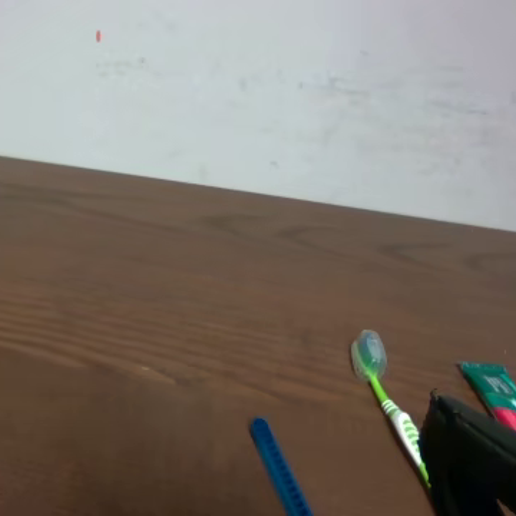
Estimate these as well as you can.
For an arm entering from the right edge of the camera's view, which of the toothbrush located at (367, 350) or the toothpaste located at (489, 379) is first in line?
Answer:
The toothpaste.
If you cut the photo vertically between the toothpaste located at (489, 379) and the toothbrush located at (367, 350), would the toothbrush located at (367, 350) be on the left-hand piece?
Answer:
Yes.
